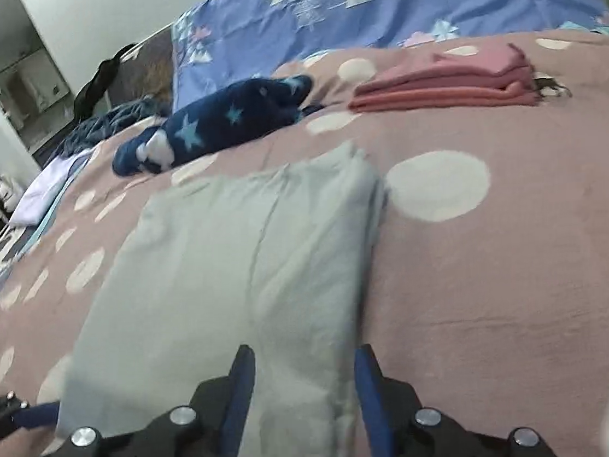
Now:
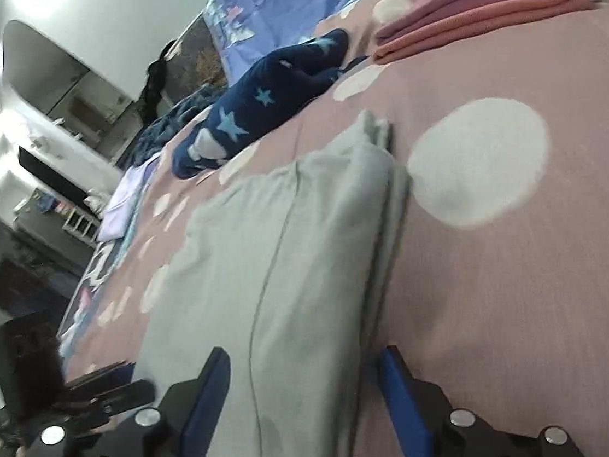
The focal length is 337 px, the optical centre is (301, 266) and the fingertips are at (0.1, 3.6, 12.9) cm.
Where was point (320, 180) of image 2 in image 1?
[309, 183]
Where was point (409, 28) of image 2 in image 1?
[384, 90]
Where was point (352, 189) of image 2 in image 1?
[346, 190]
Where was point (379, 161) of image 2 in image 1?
[369, 173]
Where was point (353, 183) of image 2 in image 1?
[347, 186]
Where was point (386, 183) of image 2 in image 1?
[372, 190]
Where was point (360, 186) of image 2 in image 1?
[354, 188]
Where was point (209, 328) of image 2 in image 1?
[175, 310]
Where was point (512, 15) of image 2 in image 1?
[470, 99]
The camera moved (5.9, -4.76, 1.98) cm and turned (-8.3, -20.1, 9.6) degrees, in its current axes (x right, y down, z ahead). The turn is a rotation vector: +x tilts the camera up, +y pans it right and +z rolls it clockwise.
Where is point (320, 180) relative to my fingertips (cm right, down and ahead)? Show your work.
Match in image 1: (309, 183)
Lens distortion: small
Without the rotation = (309, 183) rotated by (8.3, 20.1, -9.6) degrees = (416, 110)
Disparity in x = 416 − 320 = 96 px
Pixels from centre = 416 − 301 = 115 px
Depth = (focal length × move right − pixels from centre × move ahead) / disparity = (337 × 5.9 − 115 × 1.98) / 96 = (1988.3 − 227.7) / 96 = 1760.6 / 96 = 18.3 cm
Right of the camera = (x − centre x) × depth / focal length = (320 − 301) × 18.3 / 337 = 1.0 cm
Down from the camera = (y − centre y) × depth / focal length = (180 − 266) × 18.3 / 337 = -4.7 cm
From the fingertips = (right, down, depth) − fingertips = (1.0, -4.7, 18.3) − (0.1, 3.6, 12.9) = (0.9, -8.3, 5.4) cm
Would the fingertips close on that exact spot? no
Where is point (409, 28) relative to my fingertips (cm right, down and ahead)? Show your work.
Match in image 1: (384, 90)
Lens distortion: too large to triangulate
Depth by eye ≈ 21.2 cm
Right of the camera ≈ 8.8 cm
Down from the camera ≈ -19.3 cm
From the fingertips = (right, down, depth) − fingertips = (8.8, -19.3, 21.2) − (0.1, 3.6, 12.9) = (8.7, -22.9, 8.3) cm
Would the fingertips close on that exact spot? no
